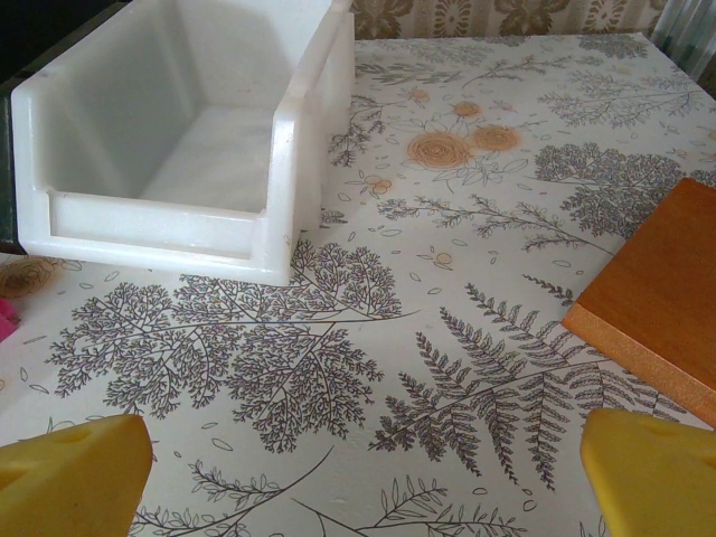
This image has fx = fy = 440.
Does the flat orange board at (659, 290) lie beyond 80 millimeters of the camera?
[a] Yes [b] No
[a]
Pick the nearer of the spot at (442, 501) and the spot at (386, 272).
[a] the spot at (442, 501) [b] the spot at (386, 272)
[a]
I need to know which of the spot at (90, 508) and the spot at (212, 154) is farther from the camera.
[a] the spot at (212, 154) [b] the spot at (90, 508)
[a]
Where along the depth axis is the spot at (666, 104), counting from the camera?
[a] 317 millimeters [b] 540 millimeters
[a]
